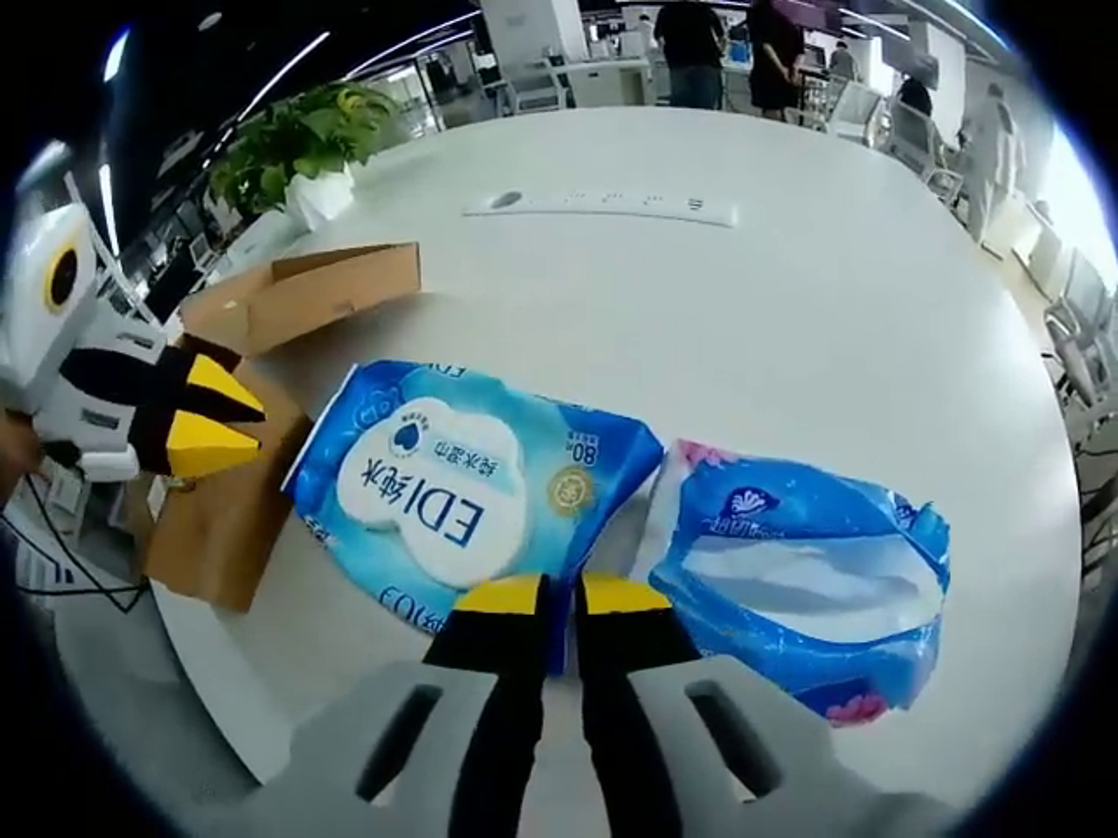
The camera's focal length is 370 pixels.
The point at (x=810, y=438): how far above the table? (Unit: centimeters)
0.0

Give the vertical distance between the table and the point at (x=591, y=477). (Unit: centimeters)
4.0

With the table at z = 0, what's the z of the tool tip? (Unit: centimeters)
2.7

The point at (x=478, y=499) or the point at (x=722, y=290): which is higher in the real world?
point at (x=478, y=499)

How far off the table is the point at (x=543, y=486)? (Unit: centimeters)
3.8

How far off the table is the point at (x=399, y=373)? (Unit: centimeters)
3.5

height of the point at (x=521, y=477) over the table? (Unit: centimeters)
3.8

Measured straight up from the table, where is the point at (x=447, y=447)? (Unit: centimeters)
3.6

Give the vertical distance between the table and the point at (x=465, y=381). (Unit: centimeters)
3.7

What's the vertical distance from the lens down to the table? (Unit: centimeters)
16.3

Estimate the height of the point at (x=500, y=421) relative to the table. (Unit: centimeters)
3.8

